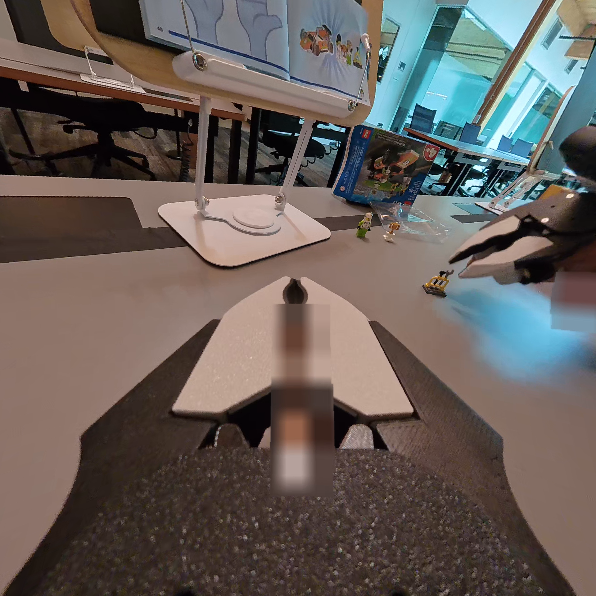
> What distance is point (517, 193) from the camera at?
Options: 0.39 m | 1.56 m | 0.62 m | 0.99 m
0.99 m
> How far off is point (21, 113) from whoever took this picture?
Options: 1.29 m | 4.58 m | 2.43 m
2.43 m
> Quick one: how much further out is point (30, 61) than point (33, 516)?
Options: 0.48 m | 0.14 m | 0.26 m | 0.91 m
0.91 m
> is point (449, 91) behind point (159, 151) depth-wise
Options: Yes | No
Yes
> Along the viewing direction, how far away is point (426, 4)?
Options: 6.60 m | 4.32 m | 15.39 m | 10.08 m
4.32 m
